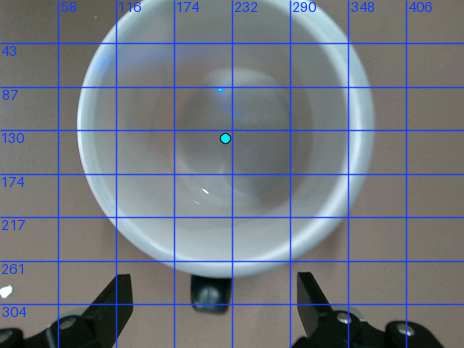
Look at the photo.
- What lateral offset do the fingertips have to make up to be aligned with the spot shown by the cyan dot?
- 6 millimeters to the right.
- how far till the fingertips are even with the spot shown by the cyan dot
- 13 millimeters.
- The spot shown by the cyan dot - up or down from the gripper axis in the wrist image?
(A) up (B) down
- A
